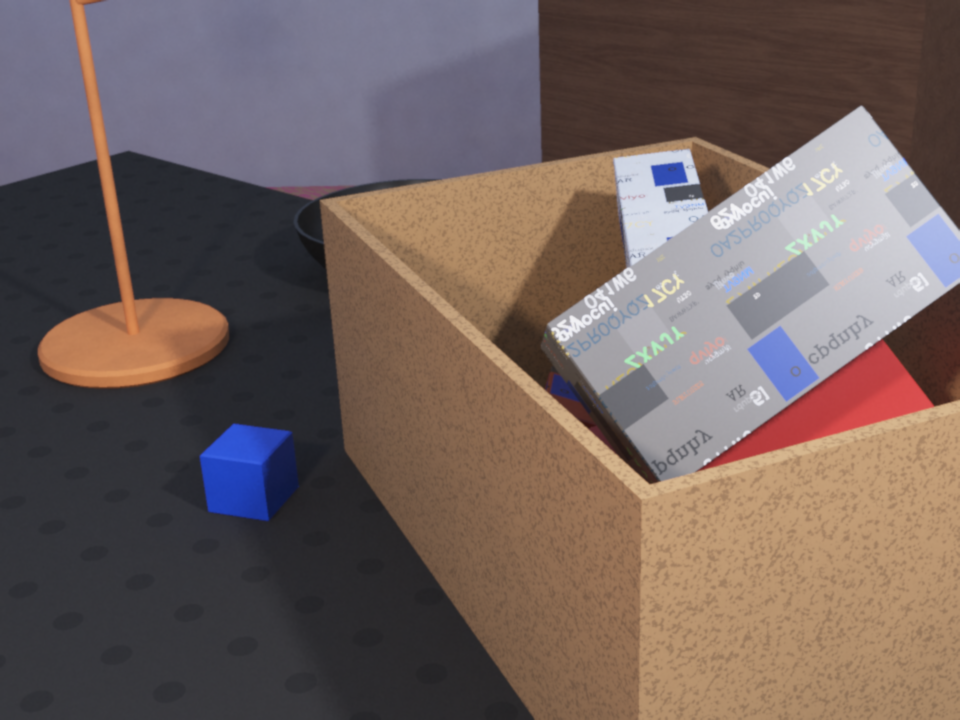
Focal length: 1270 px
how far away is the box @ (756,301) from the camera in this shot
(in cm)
approx. 55.0 centimetres
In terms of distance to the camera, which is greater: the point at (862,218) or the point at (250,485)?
the point at (250,485)
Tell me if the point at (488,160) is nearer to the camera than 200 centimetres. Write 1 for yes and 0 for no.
0
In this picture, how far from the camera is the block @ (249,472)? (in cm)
approx. 74.1 centimetres
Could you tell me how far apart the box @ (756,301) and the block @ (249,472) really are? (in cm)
approx. 33.0 centimetres
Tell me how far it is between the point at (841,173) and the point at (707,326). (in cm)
approx. 9.1 centimetres
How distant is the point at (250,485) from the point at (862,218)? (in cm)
approx. 38.1 centimetres
